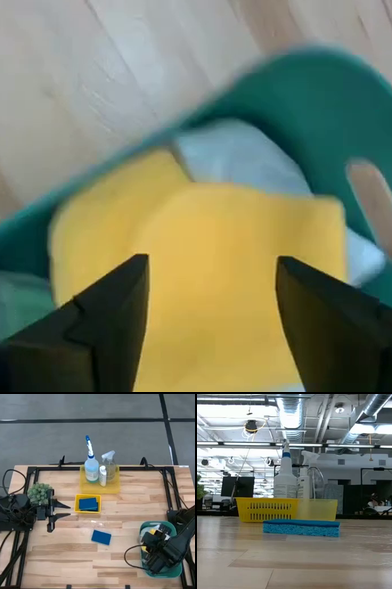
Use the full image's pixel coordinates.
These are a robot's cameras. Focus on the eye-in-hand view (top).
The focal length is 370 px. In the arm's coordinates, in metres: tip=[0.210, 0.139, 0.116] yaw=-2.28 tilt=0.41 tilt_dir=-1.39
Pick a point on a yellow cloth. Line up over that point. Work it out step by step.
Yellow cloth: at (202, 240)
Spot straight below the gripper: (170, 245)
Offset right in the picture: about 0.014 m
Offset up in the picture: about 0.002 m
Picture right, in the arm's axes = (cos(yaw), sin(yaw)) = (cos(-2.28), sin(-2.28)) = (-0.651, -0.759)
Picture up, in the arm's axes = (-sin(yaw), cos(yaw)) = (0.759, -0.651)
Move = offset right * picture right + offset up * picture up = 0.014 * (-0.651, -0.759) + 0.002 * (0.759, -0.651) = (-0.008, -0.012) m
Goal = tip + move = (0.210, 0.139) + (-0.008, -0.012) = (0.202, 0.127) m
Length of the move = sqrt((-0.008)^2 + (-0.012)^2) = 0.014 m
Already lined up (within 0.02 m)? 0.014 < 0.02, so yes
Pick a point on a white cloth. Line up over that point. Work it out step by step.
White cloth: at (238, 154)
Spot straight below the gripper: (170, 245)
Offset right in the picture: about 0.036 m
Offset up in the picture: about 0.040 m
Picture right, in the arm's axes = (cos(yaw), sin(yaw)) = (cos(-2.28), sin(-2.28)) = (-0.651, -0.759)
Picture up, in the arm's axes = (-sin(yaw), cos(yaw)) = (0.759, -0.651)
Move = offset right * picture right + offset up * picture up = 0.036 * (-0.651, -0.759) + 0.040 * (0.759, -0.651) = (0.007, -0.053) m
Goal = tip + move = (0.210, 0.139) + (0.007, -0.053) = (0.217, 0.086) m
Length of the move = sqrt(0.007^2 + (-0.053)^2) = 0.053 m
Already lined up (within 0.02 m)? 0.053 >= 0.02, so no
